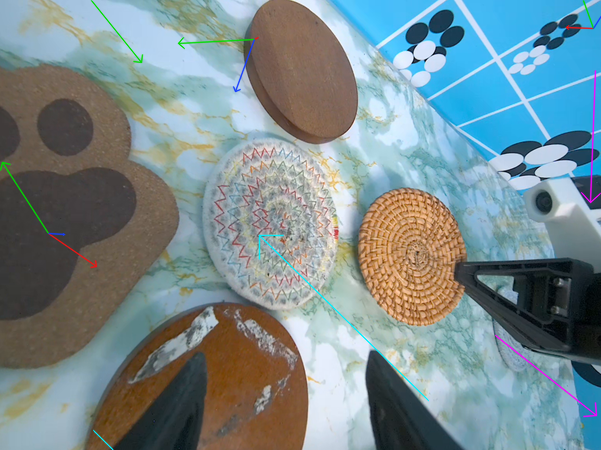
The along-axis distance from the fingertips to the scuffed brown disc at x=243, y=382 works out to 2.4 cm.
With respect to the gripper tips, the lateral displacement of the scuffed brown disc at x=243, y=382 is 2.1 cm left.
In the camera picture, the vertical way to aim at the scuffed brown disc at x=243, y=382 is down.
